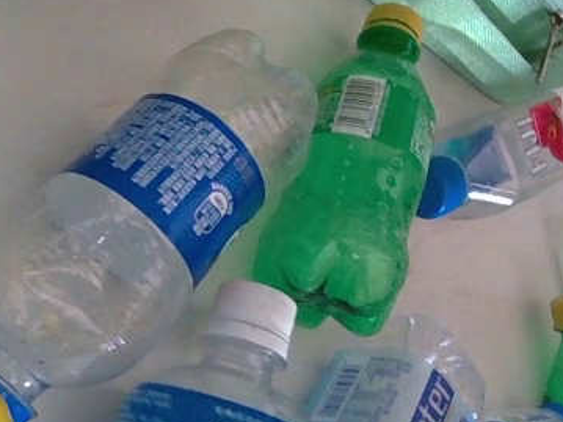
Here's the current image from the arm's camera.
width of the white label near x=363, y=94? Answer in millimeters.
17 millimeters
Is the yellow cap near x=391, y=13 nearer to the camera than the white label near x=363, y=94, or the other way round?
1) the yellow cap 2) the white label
2
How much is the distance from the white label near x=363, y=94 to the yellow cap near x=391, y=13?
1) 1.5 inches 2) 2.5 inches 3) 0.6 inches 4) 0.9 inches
2
